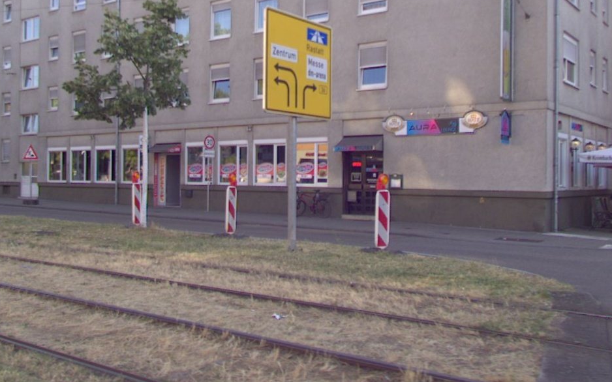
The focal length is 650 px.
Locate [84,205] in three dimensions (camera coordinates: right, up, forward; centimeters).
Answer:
(-1157, -74, 3345)

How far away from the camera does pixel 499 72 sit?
20.9m

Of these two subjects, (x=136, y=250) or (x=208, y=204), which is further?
(x=208, y=204)

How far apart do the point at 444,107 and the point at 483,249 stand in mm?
7097

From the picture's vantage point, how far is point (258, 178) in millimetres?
26793

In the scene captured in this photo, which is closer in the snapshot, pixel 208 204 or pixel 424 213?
pixel 424 213

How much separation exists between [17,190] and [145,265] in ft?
98.3

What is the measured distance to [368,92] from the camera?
23600 millimetres

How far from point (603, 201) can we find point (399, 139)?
843cm

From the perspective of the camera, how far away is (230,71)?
27.4 meters

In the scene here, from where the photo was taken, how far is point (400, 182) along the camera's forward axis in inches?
901

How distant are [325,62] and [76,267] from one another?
19.4ft

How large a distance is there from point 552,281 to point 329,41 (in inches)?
235

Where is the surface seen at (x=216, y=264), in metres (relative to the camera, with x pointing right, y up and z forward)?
(-1.47, -1.18, 10.65)

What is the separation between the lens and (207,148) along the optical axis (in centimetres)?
2770

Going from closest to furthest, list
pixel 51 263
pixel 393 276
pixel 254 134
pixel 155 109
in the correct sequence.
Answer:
pixel 393 276 < pixel 51 263 < pixel 155 109 < pixel 254 134

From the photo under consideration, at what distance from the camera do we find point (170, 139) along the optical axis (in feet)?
97.1

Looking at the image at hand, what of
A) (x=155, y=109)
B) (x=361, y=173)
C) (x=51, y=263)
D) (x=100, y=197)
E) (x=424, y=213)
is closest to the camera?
(x=51, y=263)

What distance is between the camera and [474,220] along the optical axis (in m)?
21.6

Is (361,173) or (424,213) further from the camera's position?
(361,173)

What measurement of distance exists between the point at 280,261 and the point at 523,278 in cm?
388

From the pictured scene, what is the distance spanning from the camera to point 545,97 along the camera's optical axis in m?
20.2

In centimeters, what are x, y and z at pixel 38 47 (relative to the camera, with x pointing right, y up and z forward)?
(-1512, 787, 3571)
